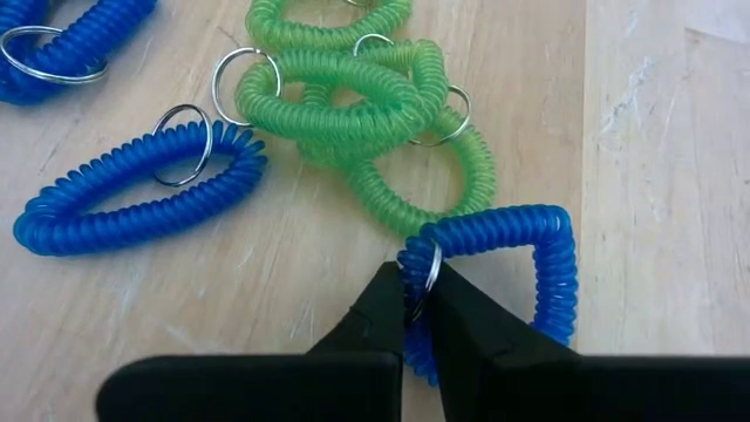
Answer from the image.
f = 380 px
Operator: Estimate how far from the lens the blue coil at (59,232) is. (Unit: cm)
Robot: Its depth is about 9.7 cm.
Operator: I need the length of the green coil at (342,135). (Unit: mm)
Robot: around 57 mm
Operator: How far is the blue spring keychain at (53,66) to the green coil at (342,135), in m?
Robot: Straight line: 0.090 m.
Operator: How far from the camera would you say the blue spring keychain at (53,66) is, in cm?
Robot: I'd estimate 11.0 cm.
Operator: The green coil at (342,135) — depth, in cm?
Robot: Its depth is about 9.7 cm.
